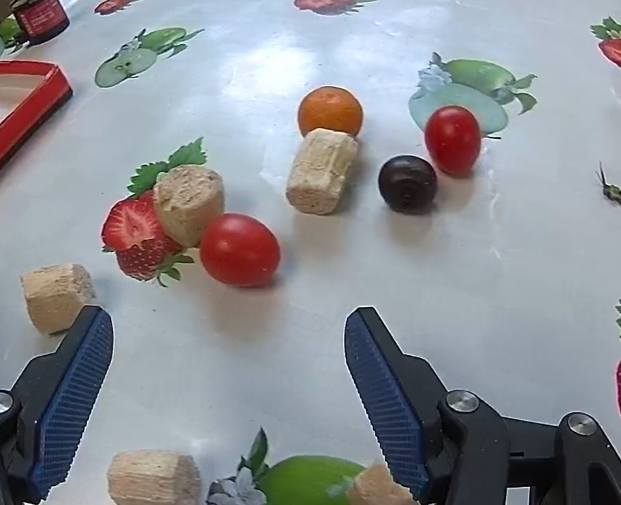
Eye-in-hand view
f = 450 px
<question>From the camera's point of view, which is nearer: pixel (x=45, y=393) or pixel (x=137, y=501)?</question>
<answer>Pixel (x=45, y=393)</answer>
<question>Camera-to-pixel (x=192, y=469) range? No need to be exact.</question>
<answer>146 millimeters</answer>
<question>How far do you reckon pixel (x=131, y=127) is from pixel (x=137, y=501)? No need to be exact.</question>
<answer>236 millimeters</answer>
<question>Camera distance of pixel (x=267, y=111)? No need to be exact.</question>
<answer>264 millimeters</answer>
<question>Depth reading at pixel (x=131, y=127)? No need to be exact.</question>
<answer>276 millimeters</answer>
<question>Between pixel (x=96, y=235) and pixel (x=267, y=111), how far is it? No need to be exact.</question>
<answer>127 millimeters</answer>
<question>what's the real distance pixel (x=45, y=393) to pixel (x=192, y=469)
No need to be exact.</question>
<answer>89 millimeters</answer>
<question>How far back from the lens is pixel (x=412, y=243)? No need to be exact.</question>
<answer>200 millimeters</answer>
